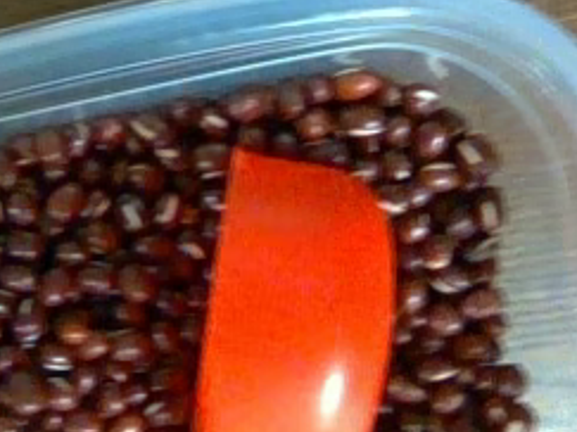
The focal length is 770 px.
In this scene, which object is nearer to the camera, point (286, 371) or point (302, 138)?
point (286, 371)

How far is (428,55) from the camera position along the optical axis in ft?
0.428

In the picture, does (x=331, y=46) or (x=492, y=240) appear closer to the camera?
(x=331, y=46)

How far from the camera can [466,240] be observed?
15.0 cm

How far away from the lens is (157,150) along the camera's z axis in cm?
13.9

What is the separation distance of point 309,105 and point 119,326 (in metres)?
0.053

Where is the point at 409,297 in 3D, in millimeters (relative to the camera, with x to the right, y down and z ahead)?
(22, 16, 150)

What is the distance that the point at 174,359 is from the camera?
141 mm

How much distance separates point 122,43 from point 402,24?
1.60 inches

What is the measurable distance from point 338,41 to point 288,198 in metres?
0.026

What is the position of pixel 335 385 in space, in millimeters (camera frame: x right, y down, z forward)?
(7, 27, 124)

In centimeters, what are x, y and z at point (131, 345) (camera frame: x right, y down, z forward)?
(-2.9, 2.4, 13.8)

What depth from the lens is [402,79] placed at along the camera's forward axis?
142mm

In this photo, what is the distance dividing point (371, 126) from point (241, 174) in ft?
0.087

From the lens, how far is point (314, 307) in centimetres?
12.3

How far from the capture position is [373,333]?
0.418 ft

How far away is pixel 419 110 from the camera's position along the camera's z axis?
143 mm

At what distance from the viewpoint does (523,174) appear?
0.461ft

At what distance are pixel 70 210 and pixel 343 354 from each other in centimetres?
5.5

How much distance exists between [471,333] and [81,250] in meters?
0.077
